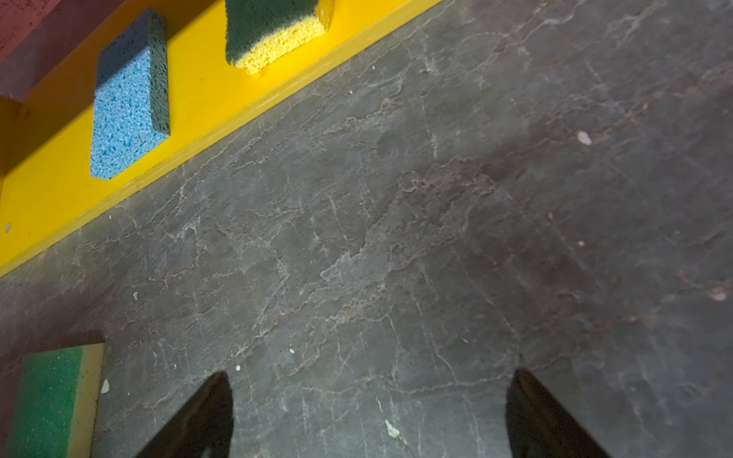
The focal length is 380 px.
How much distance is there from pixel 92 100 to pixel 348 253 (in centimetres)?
31.5

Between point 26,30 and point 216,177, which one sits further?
point 26,30

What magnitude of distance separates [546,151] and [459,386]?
9.8 centimetres

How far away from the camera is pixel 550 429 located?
8.0cm

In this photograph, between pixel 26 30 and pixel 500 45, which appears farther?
pixel 26 30

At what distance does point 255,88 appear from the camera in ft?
0.770

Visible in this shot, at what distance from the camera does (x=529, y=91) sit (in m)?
0.164

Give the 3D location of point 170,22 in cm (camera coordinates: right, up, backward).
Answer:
(-16.5, 16.2, -30.0)

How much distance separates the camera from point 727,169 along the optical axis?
129mm

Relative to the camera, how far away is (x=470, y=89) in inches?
7.01

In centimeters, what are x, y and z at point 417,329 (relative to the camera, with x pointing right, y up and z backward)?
(2.2, -4.1, -17.4)

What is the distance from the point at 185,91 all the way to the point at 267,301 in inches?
6.46

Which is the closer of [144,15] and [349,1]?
[349,1]

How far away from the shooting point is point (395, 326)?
0.179m

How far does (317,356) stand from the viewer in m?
0.196

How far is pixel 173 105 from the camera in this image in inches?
10.85

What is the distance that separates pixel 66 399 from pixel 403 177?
0.265 m

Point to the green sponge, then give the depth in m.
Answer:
(49, 431), 0.264 m
